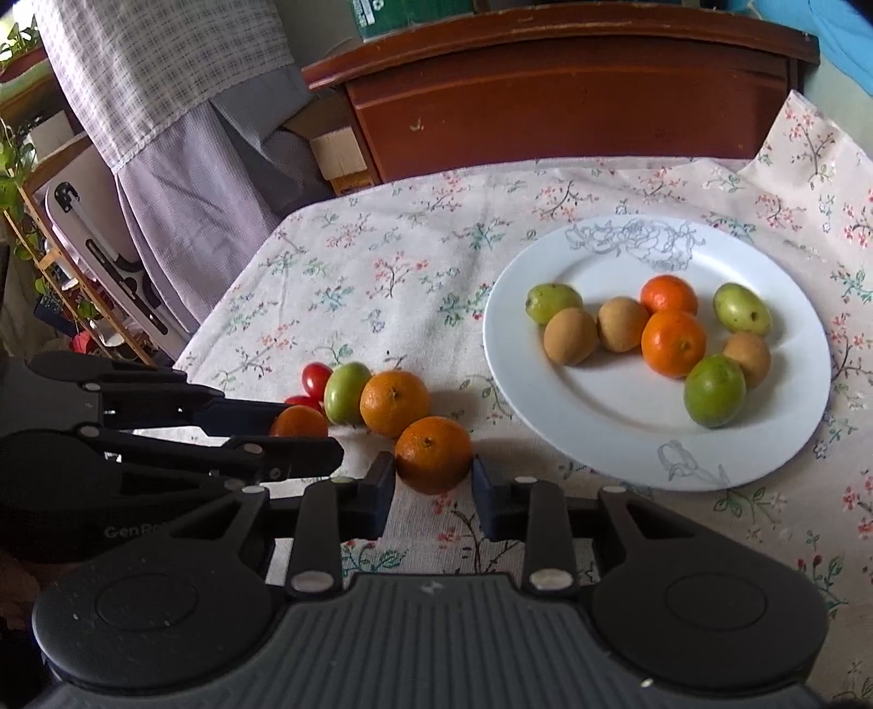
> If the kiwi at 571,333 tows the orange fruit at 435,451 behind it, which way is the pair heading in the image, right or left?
Right
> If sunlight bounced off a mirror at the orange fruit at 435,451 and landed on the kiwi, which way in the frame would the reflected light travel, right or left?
Right
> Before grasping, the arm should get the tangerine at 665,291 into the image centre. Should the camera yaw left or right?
Right
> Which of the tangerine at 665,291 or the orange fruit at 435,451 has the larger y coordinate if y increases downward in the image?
The orange fruit
